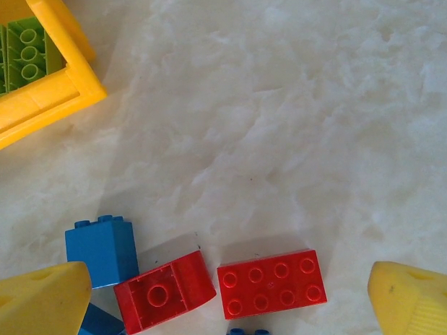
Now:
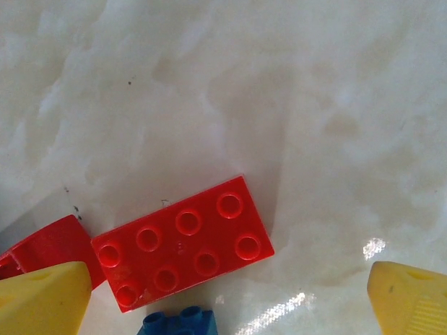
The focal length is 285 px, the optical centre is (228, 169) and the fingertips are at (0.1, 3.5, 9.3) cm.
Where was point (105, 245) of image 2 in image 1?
[229, 272]
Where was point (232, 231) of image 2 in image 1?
[306, 281]
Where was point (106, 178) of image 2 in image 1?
[223, 232]
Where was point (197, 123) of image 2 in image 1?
[287, 211]
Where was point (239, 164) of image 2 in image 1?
[307, 242]
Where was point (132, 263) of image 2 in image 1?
[242, 288]
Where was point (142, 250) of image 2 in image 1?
[250, 281]
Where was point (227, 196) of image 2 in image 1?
[307, 259]
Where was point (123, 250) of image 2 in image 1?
[238, 278]
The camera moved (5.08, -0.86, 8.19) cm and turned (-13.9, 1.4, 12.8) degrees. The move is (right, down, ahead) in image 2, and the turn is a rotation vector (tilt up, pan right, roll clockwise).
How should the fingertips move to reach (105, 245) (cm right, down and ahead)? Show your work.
Same point in image 1: (229, 272)
Lens distortion: small
With the camera's turn undone = (229, 272) rotated by (13.9, -1.4, -12.8) degrees = (236, 197)
Shift in x = 236 − 105 = 131 px
Pixels from centre = 236 − 228 = 8 px
Depth = (focal length × move right − pixels from centre × move ahead) ÷ shift = (285 × 5.08 − 8 × 8.19) ÷ 131 = (1447.8 − 65.52) ÷ 131 = 1382.28 ÷ 131 = 10.6 cm
Right of the camera = (x − centre x) × depth ÷ focal length = (105 − 228) × 10.6 ÷ 285 = -4.6 cm
Down from the camera = (y − centre y) × depth ÷ focal length = (245 − 169) × 10.6 ÷ 285 = 2.8 cm
Offset = (right, down, depth) − fingertips = (-4.6, 2.8, 10.6) − (0.1, 3.5, 9.3) = (-4.7, -0.7, 1.3) cm
If I closed now, would that point be between the fingertips? maybe
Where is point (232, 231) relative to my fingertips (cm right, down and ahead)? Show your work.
Same point in image 1: (306, 281)
Lens distortion: small
With the camera's turn undone = (306, 281) rotated by (13.9, -1.4, -12.8) degrees = (309, 189)
Shift in x = 309 − 232 = 77 px
Pixels from centre = 309 − 228 = 81 px
Depth = (focal length × move right − pixels from centre × move ahead) ÷ shift = (285 × 5.08 − 81 × 8.19) ÷ 77 = (1447.8 − 663.39) ÷ 77 = 784.41 ÷ 77 = 10.2 cm
Right of the camera = (x − centre x) × depth ÷ focal length = (232 − 228) × 10.2 ÷ 285 = 0.1 cm
Down from the camera = (y − centre y) × depth ÷ focal length = (231 − 169) × 10.2 ÷ 285 = 2.2 cm
Offset = (right, down, depth) − fingertips = (0.1, 2.2, 10.2) − (0.1, 3.5, 9.3) = (0.0, -1.3, 0.9) cm
If I closed now, would that point be between the fingertips? maybe
